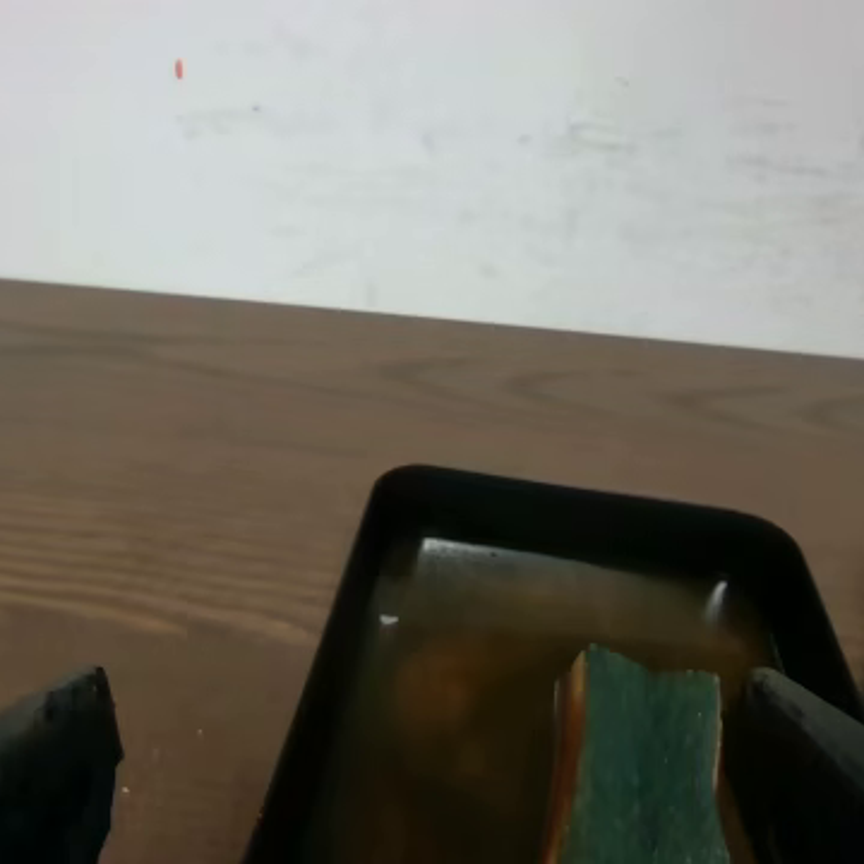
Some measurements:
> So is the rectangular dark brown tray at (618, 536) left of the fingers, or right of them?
right
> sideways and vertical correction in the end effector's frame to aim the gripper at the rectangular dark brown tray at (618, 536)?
right 8.8 cm, down 12.7 cm
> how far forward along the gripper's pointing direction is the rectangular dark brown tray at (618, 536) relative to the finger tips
23.0 cm
